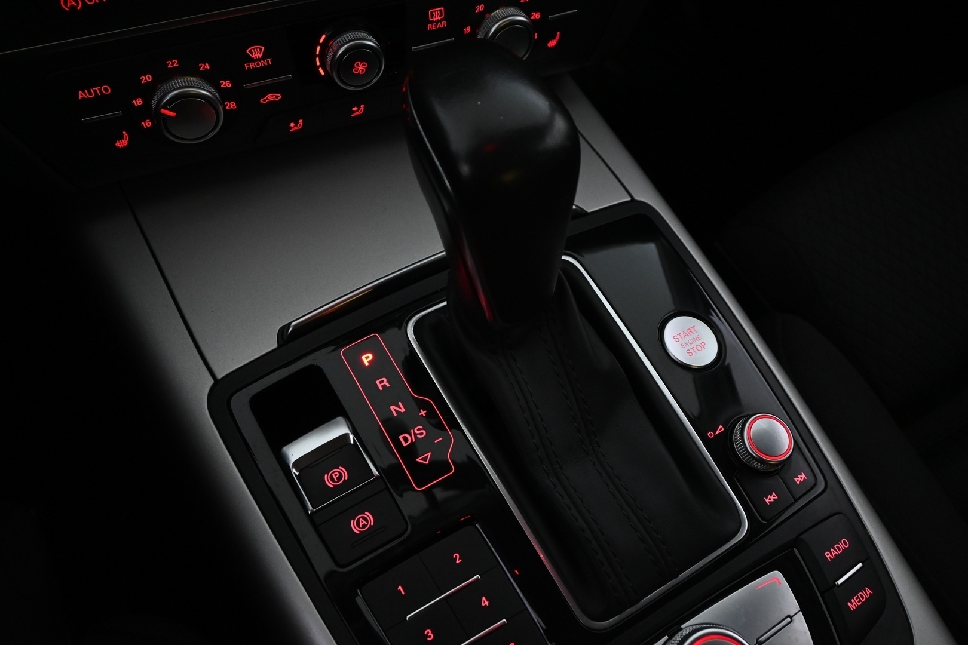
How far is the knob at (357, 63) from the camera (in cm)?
33.3
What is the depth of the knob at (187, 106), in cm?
31.6
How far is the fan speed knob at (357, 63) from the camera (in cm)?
33.3
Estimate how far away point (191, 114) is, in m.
0.311
